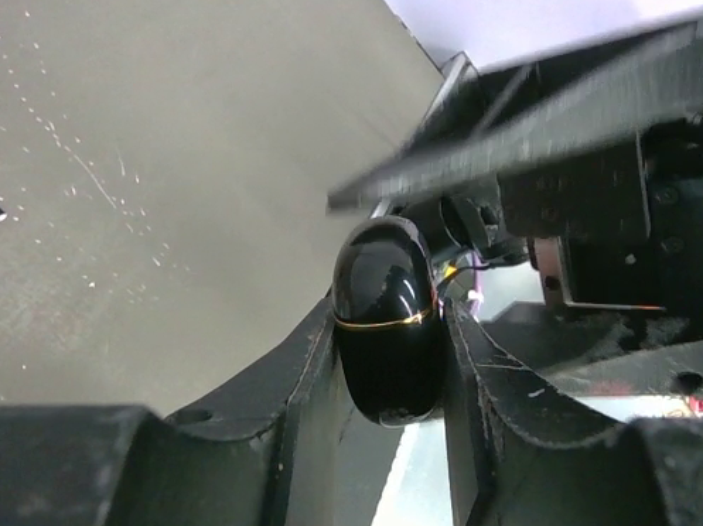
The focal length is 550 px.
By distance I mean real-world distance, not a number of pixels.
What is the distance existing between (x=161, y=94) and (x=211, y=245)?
0.113 meters

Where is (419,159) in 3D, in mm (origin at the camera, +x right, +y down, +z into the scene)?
(18, -27, 142)

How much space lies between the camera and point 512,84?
6.35 inches

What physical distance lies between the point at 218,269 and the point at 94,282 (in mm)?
81

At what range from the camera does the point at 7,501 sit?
0.108 feet

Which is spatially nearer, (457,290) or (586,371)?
(586,371)

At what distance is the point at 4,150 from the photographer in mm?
313

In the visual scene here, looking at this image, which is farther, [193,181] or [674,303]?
[193,181]

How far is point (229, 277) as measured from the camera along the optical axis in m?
0.387

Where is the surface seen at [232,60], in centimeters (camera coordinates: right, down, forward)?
(-9.5, -16.3, 44.2)

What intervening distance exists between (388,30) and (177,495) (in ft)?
2.100

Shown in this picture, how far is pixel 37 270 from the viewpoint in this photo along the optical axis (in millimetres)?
308

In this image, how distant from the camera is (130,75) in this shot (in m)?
0.378

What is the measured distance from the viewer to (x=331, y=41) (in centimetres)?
53.4

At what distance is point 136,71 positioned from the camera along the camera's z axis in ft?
1.250

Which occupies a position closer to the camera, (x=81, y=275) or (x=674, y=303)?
(x=674, y=303)

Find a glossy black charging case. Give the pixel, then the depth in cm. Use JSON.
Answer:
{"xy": [385, 316], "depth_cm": 11.3}

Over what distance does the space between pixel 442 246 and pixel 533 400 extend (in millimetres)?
400
